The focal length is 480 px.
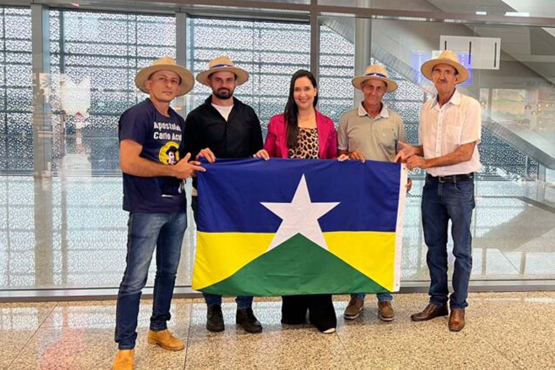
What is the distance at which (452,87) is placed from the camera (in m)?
3.04

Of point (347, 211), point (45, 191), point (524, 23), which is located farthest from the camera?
point (45, 191)

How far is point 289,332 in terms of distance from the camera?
2994mm

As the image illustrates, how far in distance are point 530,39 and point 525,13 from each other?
1.06 ft

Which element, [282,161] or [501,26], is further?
[501,26]

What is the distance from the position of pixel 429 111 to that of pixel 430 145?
23cm

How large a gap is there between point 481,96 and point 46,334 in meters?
3.88

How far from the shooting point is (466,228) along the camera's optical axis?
9.96 feet

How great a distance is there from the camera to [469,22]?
3809 mm

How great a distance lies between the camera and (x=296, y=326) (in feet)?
10.1

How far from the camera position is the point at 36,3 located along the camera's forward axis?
3.76 meters

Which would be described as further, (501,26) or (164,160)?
(501,26)

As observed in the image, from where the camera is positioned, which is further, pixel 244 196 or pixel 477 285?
pixel 477 285

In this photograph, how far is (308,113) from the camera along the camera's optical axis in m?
2.90

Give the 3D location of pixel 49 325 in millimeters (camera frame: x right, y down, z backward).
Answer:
(-1436, 886, -3039)

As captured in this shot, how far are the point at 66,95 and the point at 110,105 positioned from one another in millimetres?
370

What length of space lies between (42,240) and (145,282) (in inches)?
120

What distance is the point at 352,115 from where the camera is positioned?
315 cm

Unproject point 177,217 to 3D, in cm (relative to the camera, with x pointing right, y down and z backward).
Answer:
(-54, 18, -261)

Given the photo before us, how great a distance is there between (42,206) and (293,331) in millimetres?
3960

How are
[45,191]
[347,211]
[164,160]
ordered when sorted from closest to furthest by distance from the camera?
[164,160], [347,211], [45,191]

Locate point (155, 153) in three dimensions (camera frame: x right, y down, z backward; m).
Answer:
(-0.62, -0.16, -2.45)

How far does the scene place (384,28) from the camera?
13.0ft
